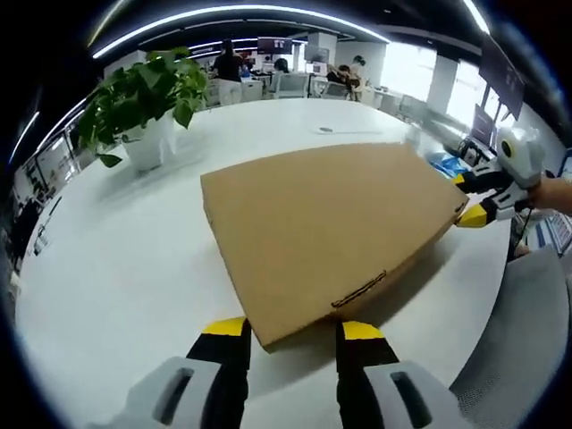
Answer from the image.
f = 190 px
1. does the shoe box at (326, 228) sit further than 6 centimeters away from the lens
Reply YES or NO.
YES.
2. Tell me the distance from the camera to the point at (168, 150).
Roughly 35.5 centimeters.
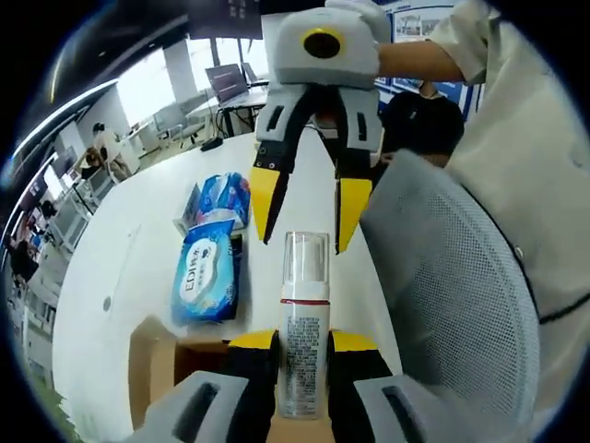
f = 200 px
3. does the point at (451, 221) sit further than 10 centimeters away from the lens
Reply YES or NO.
YES.
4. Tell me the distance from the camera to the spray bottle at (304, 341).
Roughly 9.3 centimeters.
